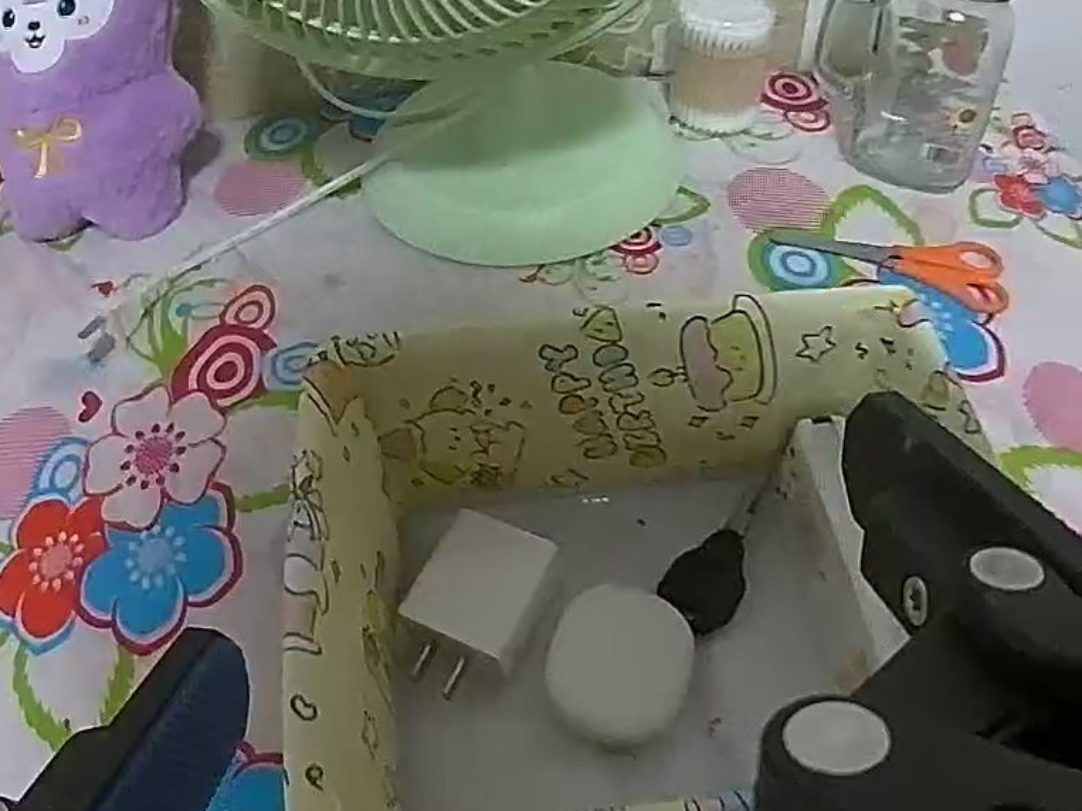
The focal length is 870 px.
Which of these is tinier in real life, the white block at (475, 594) or the purple plush at (90, 115)?
Answer:
The white block.
in this photo, which way does the purple plush at (90, 115) have to slide to end up at the white block at (475, 594): right or left?
Answer:
Right.
How should the box at (617, 396) be displaced, using the camera's left/right, up/down and forward/back directions, so that it sits where the white block at (475, 594) is?
Answer:
46 mm to the left, then 64 mm down, then 9 mm back.
To head to the white block at (475, 594), should the purple plush at (90, 115) move down or up in the image?
Answer:
Down.
